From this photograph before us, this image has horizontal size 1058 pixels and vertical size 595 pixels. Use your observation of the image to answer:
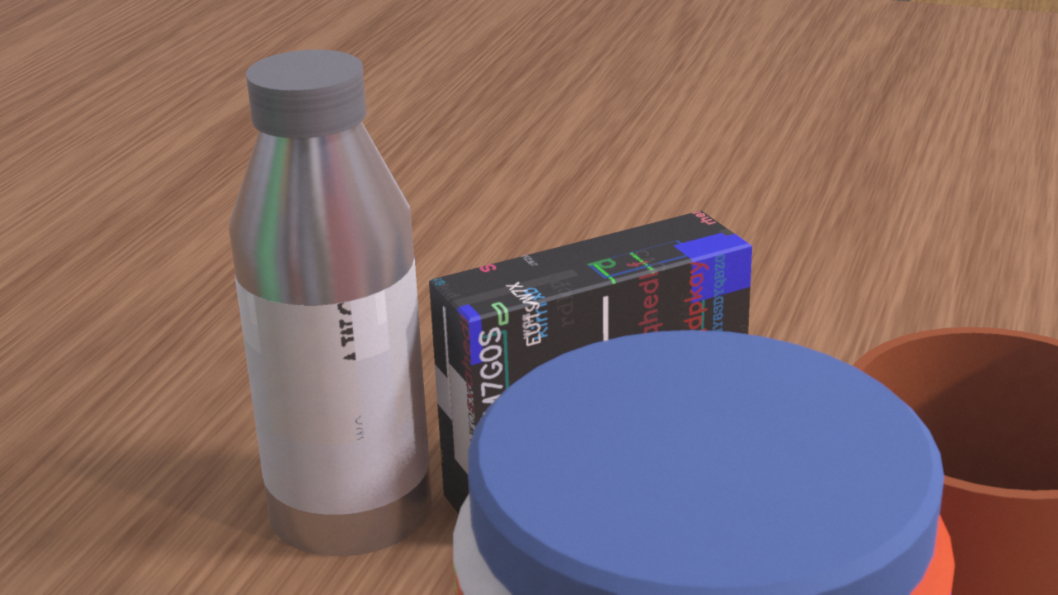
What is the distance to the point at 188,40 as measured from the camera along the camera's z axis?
2.763 ft

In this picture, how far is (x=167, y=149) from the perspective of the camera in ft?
2.318

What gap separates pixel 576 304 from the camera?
41.8 cm

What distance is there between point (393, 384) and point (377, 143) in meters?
0.303

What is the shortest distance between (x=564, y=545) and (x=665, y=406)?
43 millimetres

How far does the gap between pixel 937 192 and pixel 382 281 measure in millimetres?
321

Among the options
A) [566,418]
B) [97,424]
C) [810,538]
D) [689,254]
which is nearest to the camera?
[810,538]

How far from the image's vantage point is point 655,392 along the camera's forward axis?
27.6 cm

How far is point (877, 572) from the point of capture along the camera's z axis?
234 millimetres

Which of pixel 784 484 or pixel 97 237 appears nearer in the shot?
pixel 784 484

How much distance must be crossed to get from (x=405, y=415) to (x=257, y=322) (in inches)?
1.98

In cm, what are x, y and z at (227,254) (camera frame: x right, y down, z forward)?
(-12.1, -1.7, 60.9)

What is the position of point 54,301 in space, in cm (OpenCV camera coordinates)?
(-18.1, 0.1, 57.9)

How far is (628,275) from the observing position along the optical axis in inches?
16.67

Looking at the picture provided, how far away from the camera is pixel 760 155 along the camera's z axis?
68.0 centimetres

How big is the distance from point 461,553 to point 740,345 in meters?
0.067

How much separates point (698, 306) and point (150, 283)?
0.811 ft

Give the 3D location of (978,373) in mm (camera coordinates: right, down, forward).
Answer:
(115, 19, 391)

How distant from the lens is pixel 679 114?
28.57 inches

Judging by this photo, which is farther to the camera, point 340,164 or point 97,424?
point 97,424

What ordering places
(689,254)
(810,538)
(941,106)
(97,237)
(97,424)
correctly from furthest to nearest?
(941,106) > (97,237) > (97,424) > (689,254) > (810,538)

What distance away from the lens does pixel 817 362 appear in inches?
11.16
